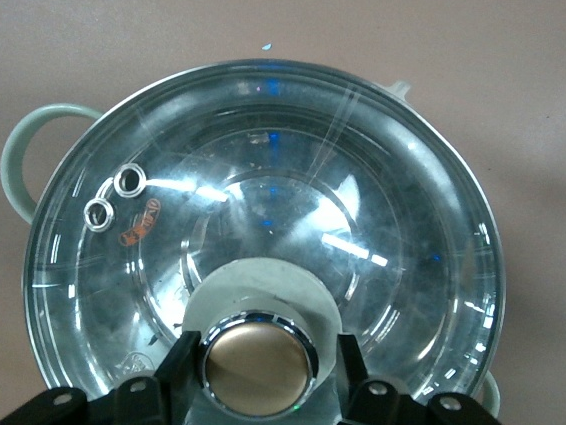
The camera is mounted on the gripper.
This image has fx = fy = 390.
Is it the surface at [371, 84] or the copper knob located at [256, 366] that's farther from the camera? Reply in plain English. Answer: Of the surface at [371, 84] and the copper knob located at [256, 366], the one sitting further away is the surface at [371, 84].
Distance of the surface at [396, 257] from the lens? Reply in plain English. Answer: In this image, the depth of the surface at [396, 257] is roughly 11.1in.
I want to know how far the copper knob located at [256, 366] is from the surface at [111, 260]. Reply in plain English. Answer: The segment joining the copper knob located at [256, 366] and the surface at [111, 260] has a length of 4.4in.
